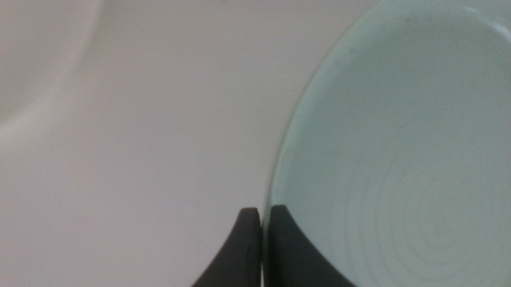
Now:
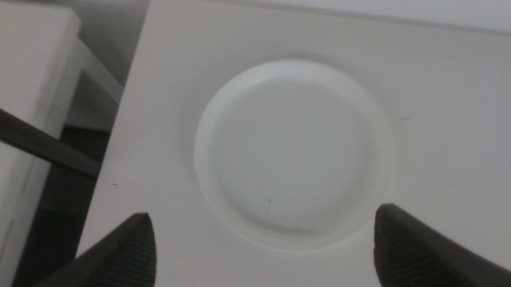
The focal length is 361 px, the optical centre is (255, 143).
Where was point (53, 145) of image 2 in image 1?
out of view
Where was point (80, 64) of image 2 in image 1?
out of view
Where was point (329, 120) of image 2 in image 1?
out of view
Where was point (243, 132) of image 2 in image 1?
out of view
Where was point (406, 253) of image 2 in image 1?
on the gripper
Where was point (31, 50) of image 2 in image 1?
out of view
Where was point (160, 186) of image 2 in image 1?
out of view
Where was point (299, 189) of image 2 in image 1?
out of view
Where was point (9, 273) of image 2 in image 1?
out of view
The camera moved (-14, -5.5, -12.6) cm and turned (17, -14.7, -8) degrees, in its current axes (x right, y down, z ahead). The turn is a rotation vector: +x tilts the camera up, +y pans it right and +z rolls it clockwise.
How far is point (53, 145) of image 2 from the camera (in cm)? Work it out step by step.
Same point in image 1: out of view, so can't triangulate
Estimated depth ≈ 28.4 cm
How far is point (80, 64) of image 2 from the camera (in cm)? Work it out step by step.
Same point in image 1: out of view, so can't triangulate
Estimated depth ≈ 46.3 cm
